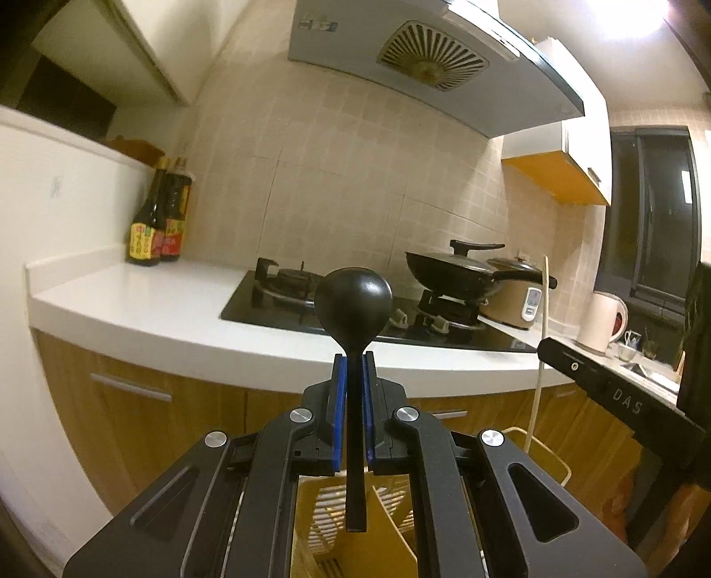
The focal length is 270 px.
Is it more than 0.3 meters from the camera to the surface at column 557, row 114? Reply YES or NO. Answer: YES
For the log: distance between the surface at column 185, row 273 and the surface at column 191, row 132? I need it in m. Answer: Around 0.505 meters
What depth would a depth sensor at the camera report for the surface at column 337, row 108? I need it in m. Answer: Around 0.770 meters
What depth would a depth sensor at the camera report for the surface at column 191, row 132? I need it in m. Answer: Around 0.650 meters
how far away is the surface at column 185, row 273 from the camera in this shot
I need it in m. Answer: Around 0.556 meters
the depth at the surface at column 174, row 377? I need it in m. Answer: Around 0.280 meters
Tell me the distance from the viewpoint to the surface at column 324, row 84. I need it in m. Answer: Around 0.732 meters
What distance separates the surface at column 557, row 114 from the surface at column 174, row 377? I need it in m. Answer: Around 1.186 meters
